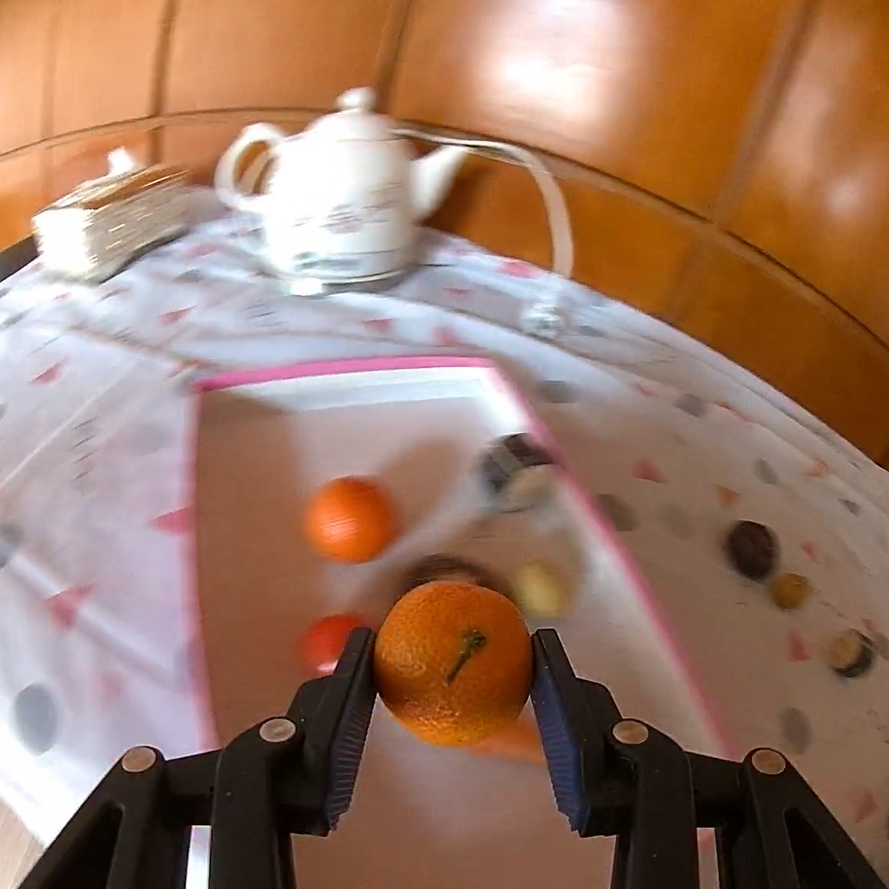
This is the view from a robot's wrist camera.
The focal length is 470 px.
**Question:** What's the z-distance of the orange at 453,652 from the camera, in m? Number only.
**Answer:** 0.096

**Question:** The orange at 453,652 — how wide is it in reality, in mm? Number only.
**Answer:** 35

